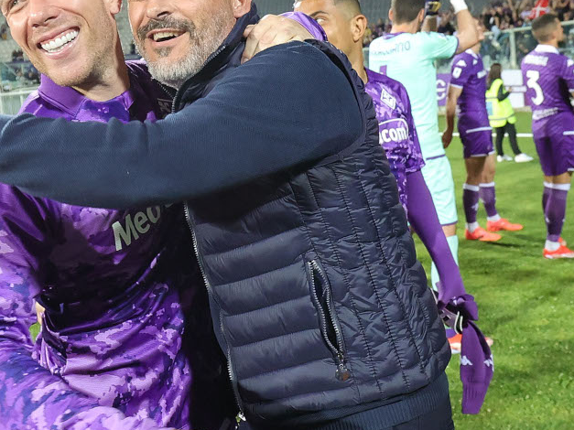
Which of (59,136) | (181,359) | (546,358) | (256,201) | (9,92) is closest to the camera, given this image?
(59,136)

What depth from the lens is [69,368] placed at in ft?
5.95

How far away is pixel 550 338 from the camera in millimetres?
5831

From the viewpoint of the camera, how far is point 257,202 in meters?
1.52

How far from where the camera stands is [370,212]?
61.8 inches

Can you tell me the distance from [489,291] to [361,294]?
230 inches

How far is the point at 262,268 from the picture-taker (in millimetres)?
1541

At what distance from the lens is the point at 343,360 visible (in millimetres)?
1543

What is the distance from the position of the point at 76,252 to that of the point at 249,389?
47 cm

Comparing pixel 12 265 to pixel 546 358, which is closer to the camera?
pixel 12 265

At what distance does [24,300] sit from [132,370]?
369 millimetres

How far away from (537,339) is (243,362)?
15.2ft

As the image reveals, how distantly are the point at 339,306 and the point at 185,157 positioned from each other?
440 mm

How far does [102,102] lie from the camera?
1.91m

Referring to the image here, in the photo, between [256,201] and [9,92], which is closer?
[256,201]

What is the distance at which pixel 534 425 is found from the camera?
4487mm

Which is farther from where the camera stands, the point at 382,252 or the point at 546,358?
the point at 546,358

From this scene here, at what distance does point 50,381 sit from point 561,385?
424 cm

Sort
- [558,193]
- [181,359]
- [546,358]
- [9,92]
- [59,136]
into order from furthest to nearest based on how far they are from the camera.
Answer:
[9,92]
[558,193]
[546,358]
[181,359]
[59,136]

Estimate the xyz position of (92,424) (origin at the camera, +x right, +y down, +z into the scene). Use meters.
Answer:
(-0.31, 0.33, 1.29)

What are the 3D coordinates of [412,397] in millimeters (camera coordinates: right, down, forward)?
(245, 358, 1616)

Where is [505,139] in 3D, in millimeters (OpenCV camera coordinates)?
(5188, -1793, 19633)

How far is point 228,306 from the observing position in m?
1.59
